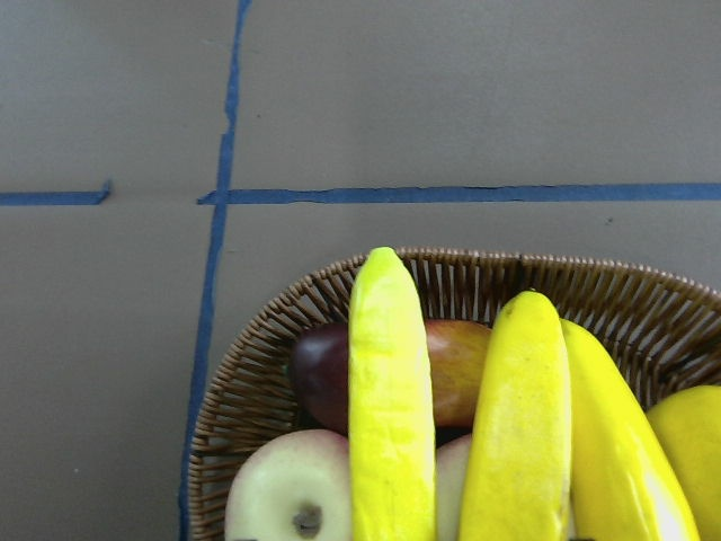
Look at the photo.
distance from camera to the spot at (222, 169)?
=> 35.5 centimeters.
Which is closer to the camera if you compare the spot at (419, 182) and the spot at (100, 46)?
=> The spot at (419, 182).
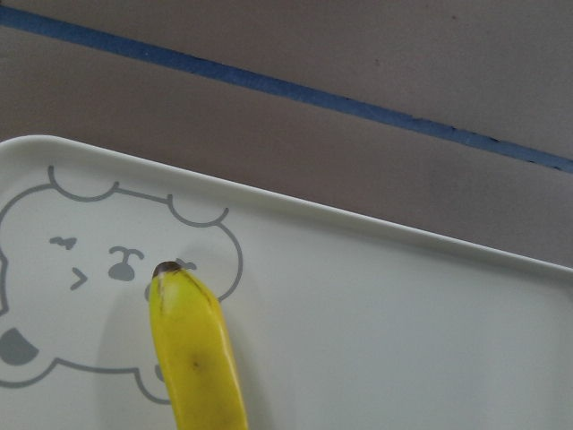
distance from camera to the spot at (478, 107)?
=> 28.1 centimeters.
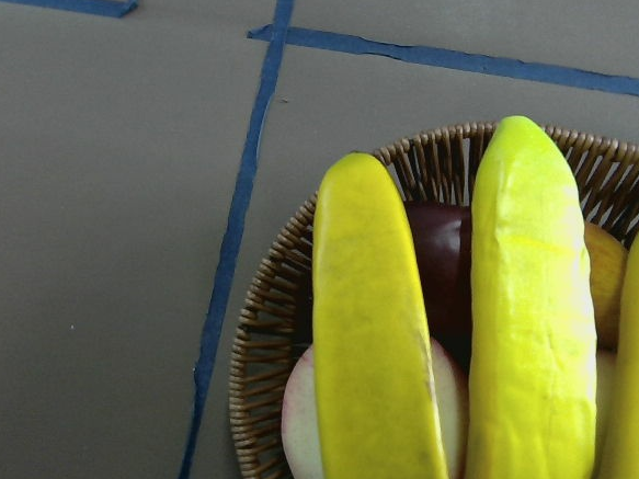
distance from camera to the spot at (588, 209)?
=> 24.1 centimeters.
